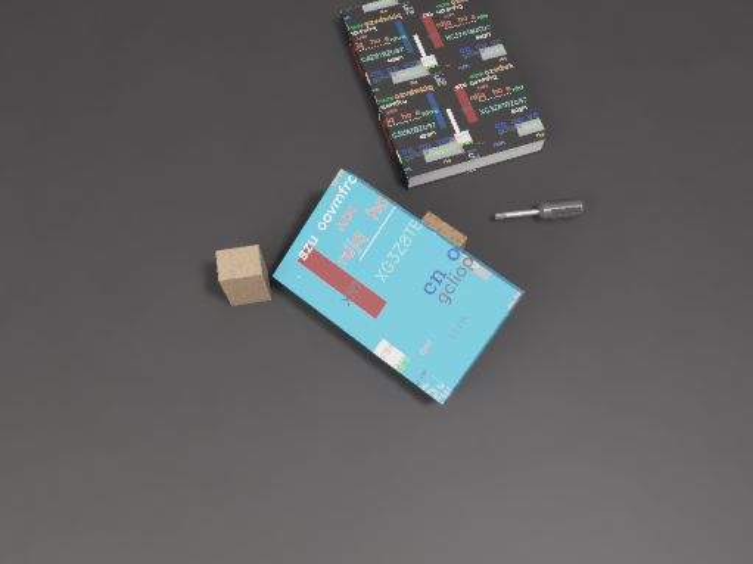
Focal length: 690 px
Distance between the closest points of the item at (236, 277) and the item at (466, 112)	5.8 inches
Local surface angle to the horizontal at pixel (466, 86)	0°
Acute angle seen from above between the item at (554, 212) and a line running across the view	7°
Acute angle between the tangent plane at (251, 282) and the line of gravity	2°
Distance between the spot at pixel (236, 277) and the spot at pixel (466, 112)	10.5 inches
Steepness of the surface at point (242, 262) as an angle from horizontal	0°
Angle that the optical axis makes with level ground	68°
